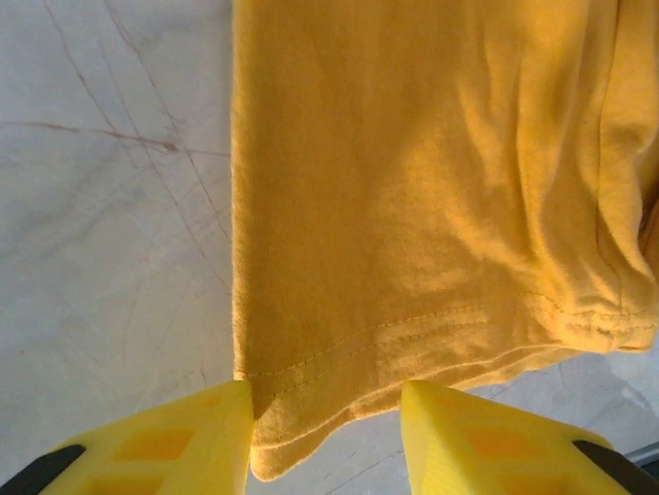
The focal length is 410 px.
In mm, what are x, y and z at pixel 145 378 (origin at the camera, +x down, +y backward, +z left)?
(30, -93, 41)

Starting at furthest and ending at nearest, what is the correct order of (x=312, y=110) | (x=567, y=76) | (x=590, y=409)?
1. (x=590, y=409)
2. (x=567, y=76)
3. (x=312, y=110)

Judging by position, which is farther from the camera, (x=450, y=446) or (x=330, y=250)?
(x=330, y=250)

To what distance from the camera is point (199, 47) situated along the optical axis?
73 mm

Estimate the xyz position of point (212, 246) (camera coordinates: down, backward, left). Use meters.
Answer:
(0.000, -0.088, 0.024)

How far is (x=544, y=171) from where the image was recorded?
11.2 cm

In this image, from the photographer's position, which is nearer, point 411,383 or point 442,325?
point 411,383

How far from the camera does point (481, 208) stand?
0.365 ft

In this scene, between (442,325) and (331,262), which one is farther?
(442,325)

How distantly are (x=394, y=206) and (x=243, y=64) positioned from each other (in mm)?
48

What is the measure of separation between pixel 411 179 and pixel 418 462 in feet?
0.20

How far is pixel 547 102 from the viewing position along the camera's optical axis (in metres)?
0.11

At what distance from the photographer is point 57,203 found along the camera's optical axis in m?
0.07

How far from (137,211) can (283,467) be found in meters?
0.07

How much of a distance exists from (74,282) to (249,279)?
0.03 metres

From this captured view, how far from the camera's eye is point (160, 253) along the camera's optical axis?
0.08m

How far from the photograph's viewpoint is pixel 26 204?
7.1 cm

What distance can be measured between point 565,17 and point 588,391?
0.579 ft

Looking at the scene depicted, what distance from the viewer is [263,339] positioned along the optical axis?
0.09m

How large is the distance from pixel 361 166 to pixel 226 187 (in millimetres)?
31

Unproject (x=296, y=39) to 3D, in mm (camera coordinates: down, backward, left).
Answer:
(-40, -78, 5)

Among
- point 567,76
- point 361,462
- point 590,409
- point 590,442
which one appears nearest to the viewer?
point 590,442

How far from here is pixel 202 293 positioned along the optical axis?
0.09m
